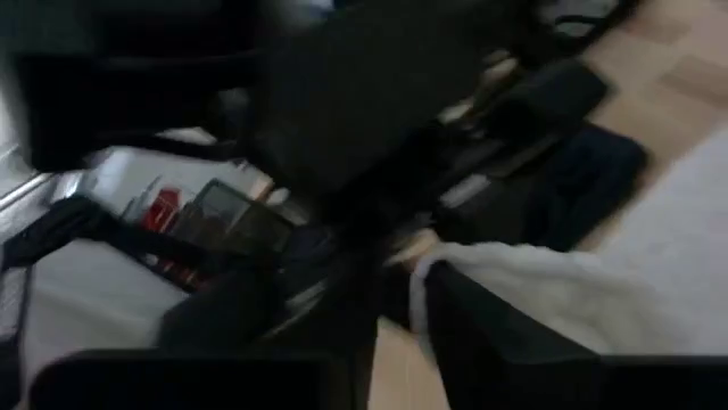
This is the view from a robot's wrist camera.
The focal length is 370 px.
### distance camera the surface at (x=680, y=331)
The camera is 21.0 cm from the surface at (x=680, y=331).

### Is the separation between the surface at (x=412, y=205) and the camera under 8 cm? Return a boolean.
False

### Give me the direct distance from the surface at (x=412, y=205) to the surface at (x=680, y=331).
19.2 cm

